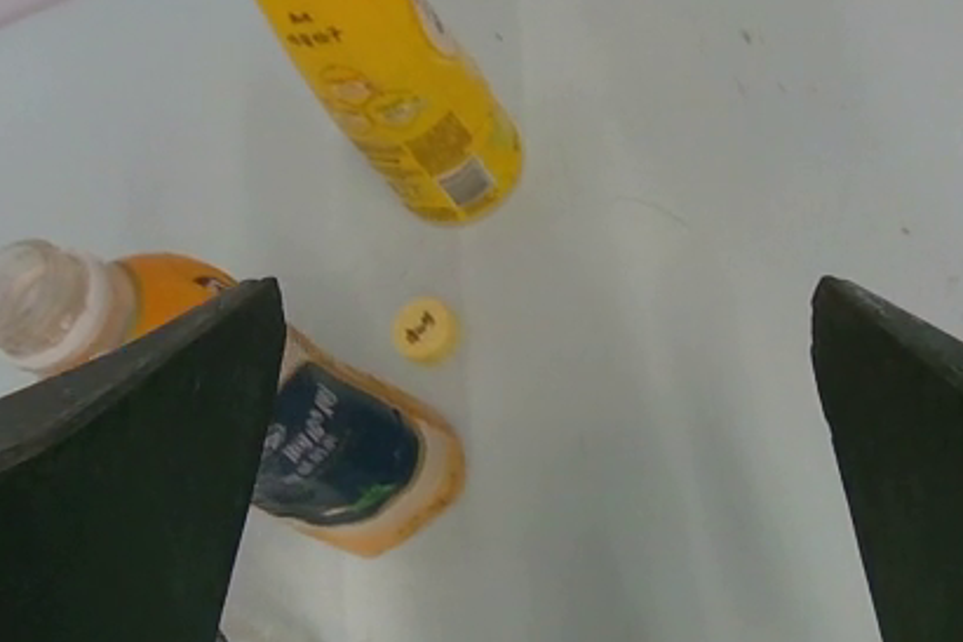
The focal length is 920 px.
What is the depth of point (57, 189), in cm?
55.3
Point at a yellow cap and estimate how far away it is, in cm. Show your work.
Pixel: (423, 325)
Opposite edges: (426, 297), (426, 365)
Size in the image = 365 - 297 = 68 px
True size ≈ 3.1 cm
Distance from the camera = focal length * true size / size in the image = 920 * 3.1 / 68 = 41.9 cm
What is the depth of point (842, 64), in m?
0.43
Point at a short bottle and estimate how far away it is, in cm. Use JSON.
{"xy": [325, 447], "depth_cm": 29.4}
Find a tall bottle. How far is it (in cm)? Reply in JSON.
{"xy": [369, 71], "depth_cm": 35.2}
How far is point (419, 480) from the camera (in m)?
0.35
